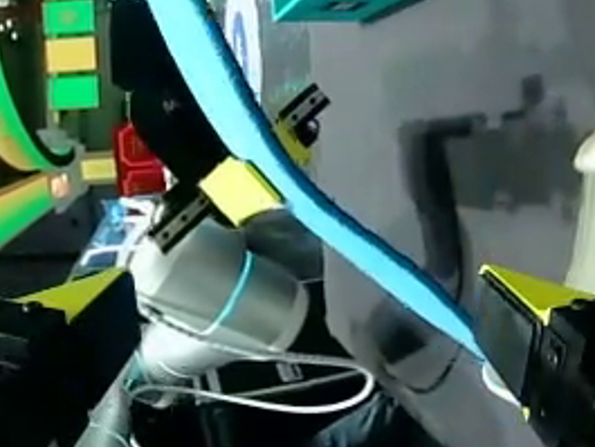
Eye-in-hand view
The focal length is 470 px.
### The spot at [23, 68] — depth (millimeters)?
6695 millimeters.

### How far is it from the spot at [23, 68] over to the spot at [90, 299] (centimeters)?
836.1 centimeters.

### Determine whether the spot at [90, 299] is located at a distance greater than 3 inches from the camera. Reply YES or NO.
YES.

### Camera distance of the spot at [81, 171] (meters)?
7.957 meters.

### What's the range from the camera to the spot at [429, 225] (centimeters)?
59.2 centimeters.

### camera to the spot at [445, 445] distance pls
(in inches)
24.0 inches.

